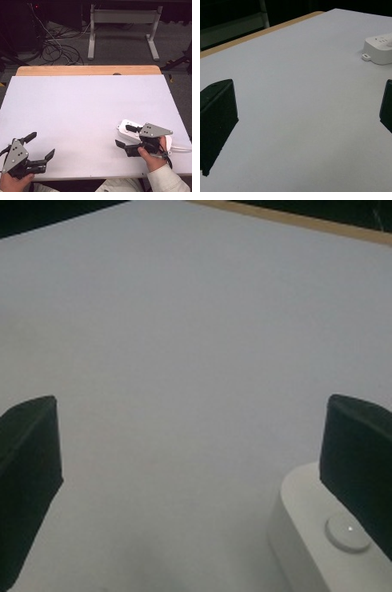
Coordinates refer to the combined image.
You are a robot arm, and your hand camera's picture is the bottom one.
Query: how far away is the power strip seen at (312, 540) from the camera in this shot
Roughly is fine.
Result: The range from the camera to the power strip seen at (312, 540) is 13 cm.
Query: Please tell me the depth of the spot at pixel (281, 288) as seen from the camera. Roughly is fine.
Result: The spot at pixel (281, 288) appears at a camera distance of 35 cm.
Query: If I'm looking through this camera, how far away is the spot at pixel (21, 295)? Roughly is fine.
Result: From where the picture was taken, the spot at pixel (21, 295) is about 35 cm away.
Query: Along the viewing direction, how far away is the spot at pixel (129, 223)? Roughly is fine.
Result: The estimated depth of the spot at pixel (129, 223) from the camera is 53 cm.
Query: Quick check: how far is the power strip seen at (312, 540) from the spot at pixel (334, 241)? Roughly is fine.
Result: The segment joining the power strip seen at (312, 540) and the spot at pixel (334, 241) has a length of 40 cm.
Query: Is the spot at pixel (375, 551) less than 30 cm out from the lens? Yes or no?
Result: yes
